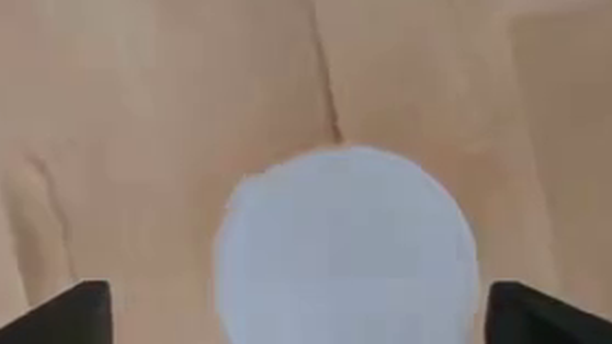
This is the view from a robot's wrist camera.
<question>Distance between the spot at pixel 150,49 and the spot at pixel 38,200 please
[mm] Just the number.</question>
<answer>51</answer>
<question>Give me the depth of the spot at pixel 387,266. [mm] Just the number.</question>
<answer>96</answer>
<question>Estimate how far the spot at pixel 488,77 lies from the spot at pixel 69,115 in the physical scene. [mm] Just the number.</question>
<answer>108</answer>
